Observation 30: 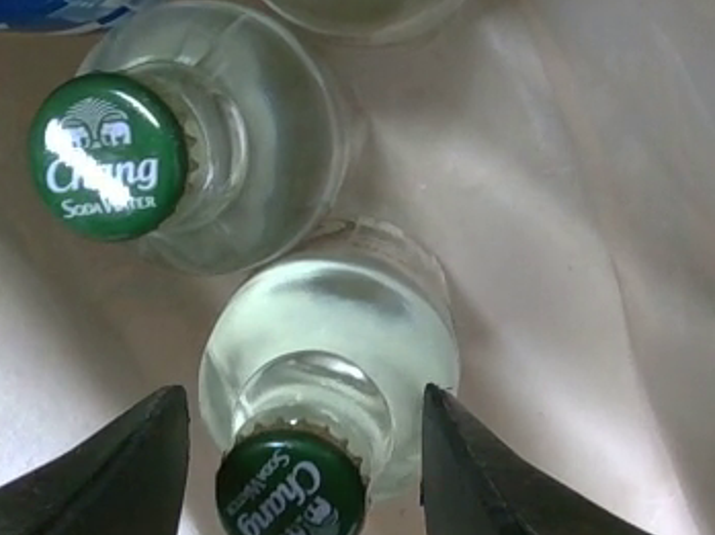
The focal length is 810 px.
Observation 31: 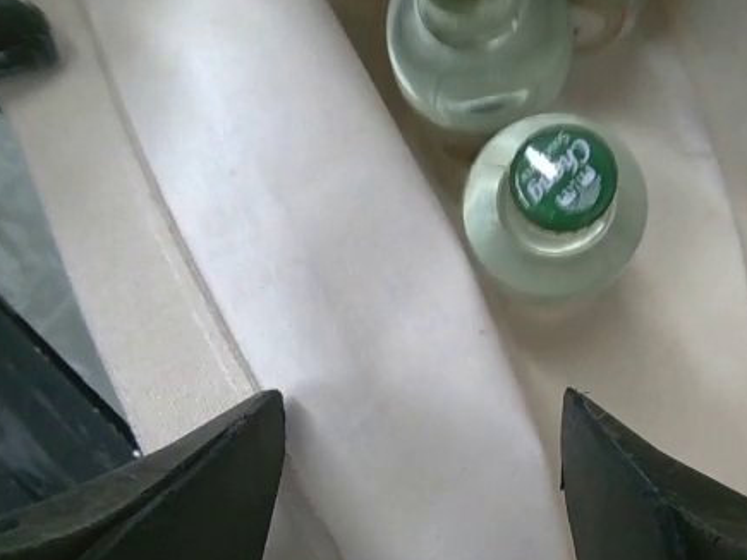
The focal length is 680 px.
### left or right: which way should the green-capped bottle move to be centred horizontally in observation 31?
Left

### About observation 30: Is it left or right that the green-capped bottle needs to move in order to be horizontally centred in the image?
Right

